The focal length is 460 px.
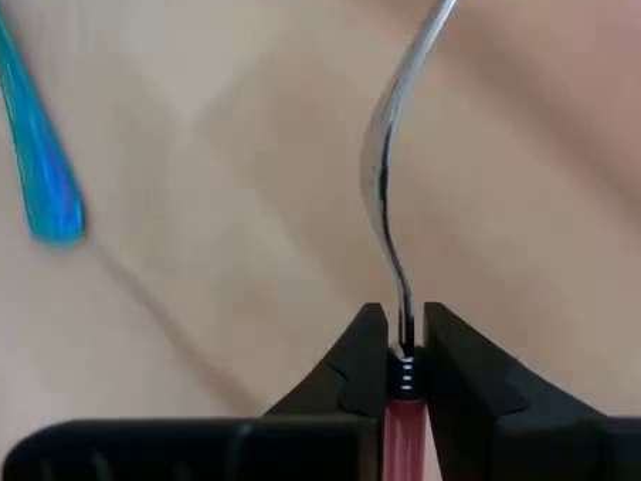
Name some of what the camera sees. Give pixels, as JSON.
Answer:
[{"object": "red-handled fork", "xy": [406, 314]}]

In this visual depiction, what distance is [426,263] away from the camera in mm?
140

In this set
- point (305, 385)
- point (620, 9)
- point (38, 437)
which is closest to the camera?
point (38, 437)

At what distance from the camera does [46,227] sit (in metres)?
0.15

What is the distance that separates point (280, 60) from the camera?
0.476 ft

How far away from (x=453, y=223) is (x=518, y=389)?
0.08 metres

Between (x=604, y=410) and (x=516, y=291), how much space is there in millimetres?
47

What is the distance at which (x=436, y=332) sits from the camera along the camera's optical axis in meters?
0.09

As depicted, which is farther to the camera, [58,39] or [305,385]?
[58,39]

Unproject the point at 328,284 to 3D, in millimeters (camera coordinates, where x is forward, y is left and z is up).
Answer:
(143, -3, -14)

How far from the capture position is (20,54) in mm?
153

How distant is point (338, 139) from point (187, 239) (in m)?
0.06

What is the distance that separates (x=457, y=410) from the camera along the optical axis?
0.08 metres

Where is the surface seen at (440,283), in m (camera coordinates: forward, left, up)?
(0.140, -0.037, -0.013)

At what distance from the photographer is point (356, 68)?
0.14 m

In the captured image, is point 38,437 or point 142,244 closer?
point 38,437

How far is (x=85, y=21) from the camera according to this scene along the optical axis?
15.1 cm
